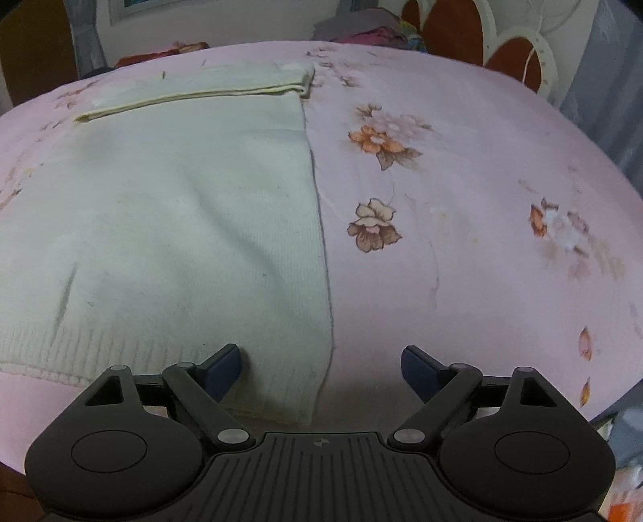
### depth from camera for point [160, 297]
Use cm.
16.9 centimetres

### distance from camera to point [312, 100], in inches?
13.8 inches

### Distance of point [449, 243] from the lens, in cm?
21.9 centimetres

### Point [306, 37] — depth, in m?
1.533 metres

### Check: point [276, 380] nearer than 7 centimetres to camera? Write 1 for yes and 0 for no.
0

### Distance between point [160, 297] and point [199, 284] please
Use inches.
1.1 inches

